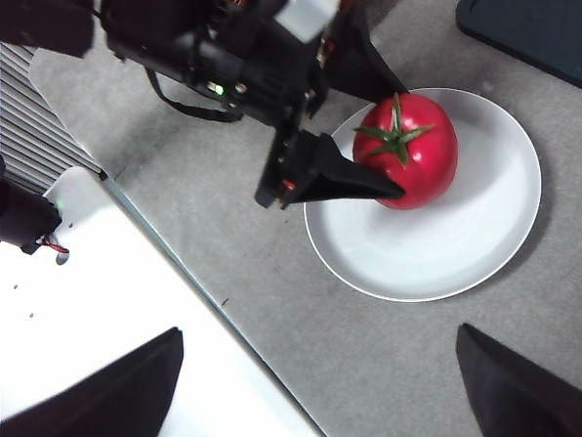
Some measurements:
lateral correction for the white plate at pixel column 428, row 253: right
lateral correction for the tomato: right
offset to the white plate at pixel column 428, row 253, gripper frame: 84 millimetres right, 67 millimetres down, 211 millimetres forward
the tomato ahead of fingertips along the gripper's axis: 200 millimetres
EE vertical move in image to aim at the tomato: up
